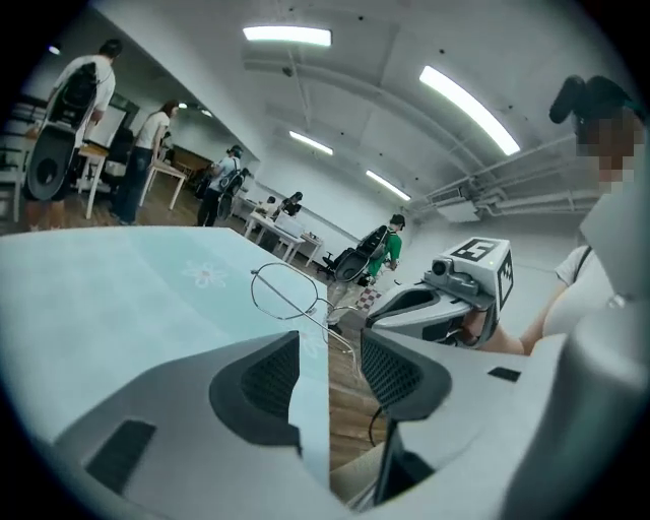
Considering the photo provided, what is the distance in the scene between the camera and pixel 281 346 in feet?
0.239

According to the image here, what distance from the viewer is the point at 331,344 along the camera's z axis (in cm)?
173.9

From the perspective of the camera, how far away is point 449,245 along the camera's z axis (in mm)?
3110

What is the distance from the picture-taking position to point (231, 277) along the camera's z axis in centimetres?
48.9

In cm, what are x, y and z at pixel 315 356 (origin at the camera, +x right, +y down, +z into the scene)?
(-3.6, 27.8, 38.1)

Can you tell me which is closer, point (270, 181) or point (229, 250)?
point (229, 250)

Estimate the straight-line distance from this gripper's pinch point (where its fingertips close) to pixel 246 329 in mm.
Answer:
336

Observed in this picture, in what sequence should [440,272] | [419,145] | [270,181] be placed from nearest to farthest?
[440,272] → [419,145] → [270,181]

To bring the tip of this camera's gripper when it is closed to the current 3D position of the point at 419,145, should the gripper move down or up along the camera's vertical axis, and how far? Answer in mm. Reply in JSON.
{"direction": "up", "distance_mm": 2232}

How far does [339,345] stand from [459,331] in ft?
6.577

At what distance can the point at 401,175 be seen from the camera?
11.676 ft

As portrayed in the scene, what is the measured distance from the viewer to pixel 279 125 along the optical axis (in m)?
3.783

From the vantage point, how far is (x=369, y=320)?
123 millimetres

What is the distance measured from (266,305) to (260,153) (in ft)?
18.556

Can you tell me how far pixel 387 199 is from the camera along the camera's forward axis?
15.760ft

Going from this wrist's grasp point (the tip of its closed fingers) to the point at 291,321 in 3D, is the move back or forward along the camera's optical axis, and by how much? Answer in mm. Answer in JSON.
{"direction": "forward", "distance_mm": 364}

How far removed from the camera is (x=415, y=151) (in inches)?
101.08

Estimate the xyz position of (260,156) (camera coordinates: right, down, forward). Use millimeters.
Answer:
(-2286, -3380, 4410)

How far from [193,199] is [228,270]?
513.1 cm

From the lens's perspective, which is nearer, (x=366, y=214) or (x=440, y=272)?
(x=440, y=272)

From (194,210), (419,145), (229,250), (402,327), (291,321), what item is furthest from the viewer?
(194,210)

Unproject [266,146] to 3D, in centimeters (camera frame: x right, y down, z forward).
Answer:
(-209.7, -375.5, 437.0)

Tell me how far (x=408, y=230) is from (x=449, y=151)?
3.153 meters

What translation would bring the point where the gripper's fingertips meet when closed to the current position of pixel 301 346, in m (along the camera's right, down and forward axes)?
(-0.083, 0.198, 0.278)

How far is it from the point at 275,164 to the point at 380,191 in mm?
3648

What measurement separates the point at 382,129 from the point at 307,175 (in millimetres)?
2810

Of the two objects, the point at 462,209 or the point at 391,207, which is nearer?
the point at 462,209
